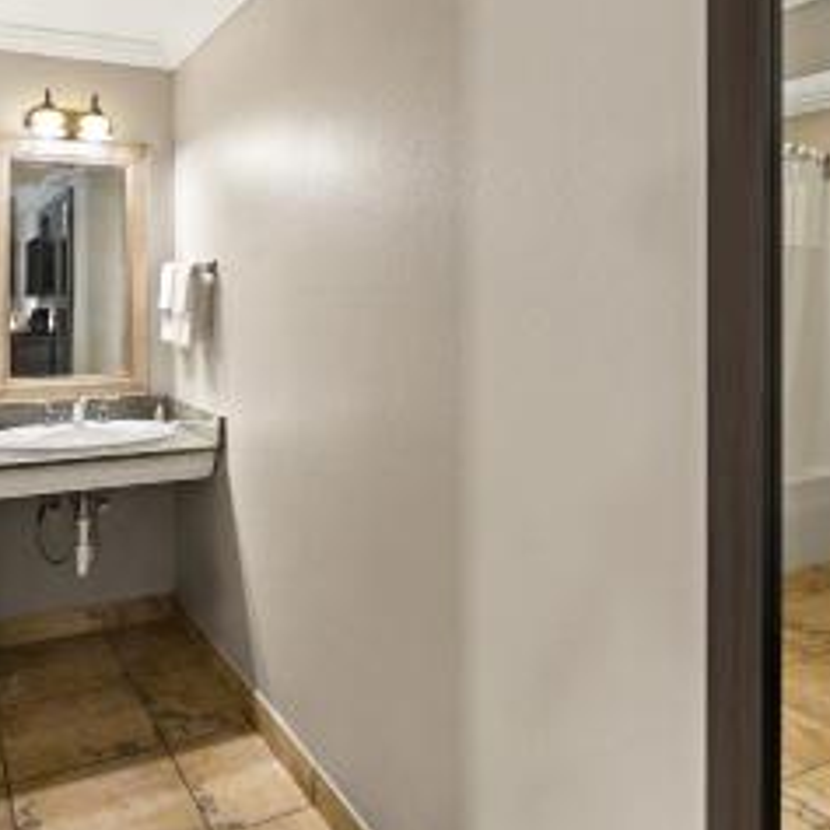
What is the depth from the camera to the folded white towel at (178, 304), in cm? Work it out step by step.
Opposite edges: (177, 260), (174, 347)
Real span across the view ≈ 34.8 cm
Apparent span = √((177 − 174)² + (347 − 260)²) = 87 px
Focal length ≈ 780 px
Depth = focal length × real span ÷ apparent span = 780 × 34.8 ÷ 87 = 312.0 cm
